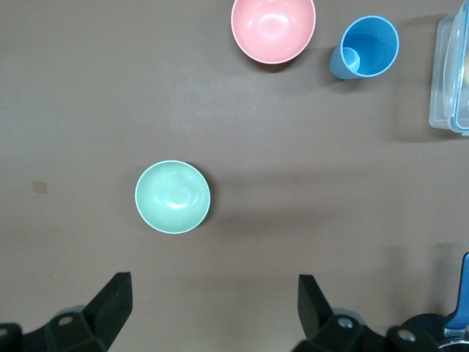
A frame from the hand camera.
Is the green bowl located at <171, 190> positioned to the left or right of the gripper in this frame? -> Left, I think.
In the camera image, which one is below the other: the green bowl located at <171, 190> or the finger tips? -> The finger tips appear below the green bowl located at <171, 190> in the camera image.
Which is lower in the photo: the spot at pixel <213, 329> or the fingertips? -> In the photo, the spot at pixel <213, 329> appears lower than the fingertips.
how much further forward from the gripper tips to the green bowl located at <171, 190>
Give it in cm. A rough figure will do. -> Around 39 centimetres forward.
